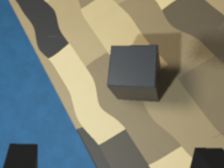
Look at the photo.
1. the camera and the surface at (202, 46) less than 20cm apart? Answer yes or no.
no
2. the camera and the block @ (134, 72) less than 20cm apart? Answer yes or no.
no
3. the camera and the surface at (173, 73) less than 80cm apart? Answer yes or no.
yes
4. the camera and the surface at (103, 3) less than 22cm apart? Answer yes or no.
no
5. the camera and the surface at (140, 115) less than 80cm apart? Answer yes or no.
yes
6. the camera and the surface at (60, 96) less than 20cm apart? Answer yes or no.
no
